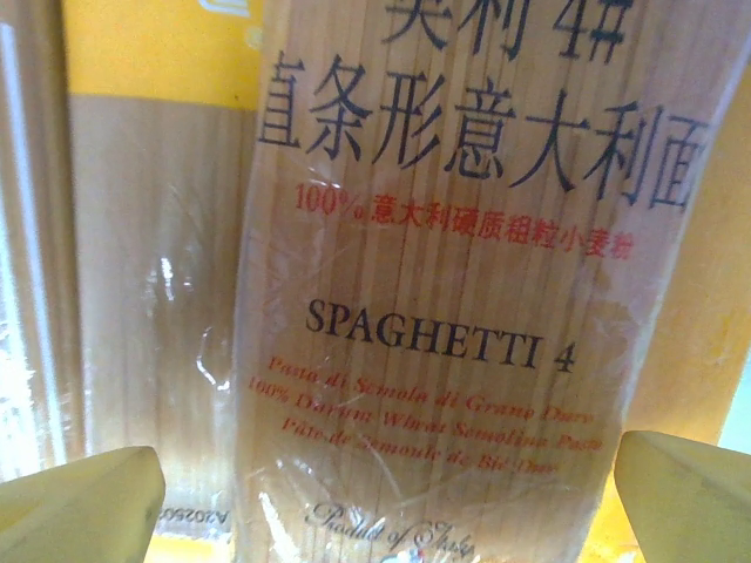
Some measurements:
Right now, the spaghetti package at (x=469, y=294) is 0.041 metres from the gripper tips.
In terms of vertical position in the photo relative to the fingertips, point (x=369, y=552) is further down.
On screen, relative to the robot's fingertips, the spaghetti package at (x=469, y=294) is higher.
